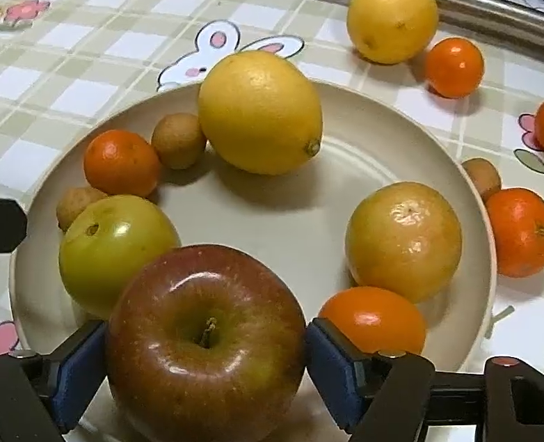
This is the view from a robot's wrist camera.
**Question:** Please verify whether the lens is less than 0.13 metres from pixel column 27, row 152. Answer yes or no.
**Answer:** No

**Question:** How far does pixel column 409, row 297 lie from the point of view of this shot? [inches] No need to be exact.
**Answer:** 7

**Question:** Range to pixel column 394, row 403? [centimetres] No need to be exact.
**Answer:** 8

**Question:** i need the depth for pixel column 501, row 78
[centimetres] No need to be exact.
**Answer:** 31

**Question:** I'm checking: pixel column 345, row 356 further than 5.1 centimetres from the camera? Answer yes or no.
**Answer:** Yes

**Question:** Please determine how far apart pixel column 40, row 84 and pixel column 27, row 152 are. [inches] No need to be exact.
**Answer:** 3

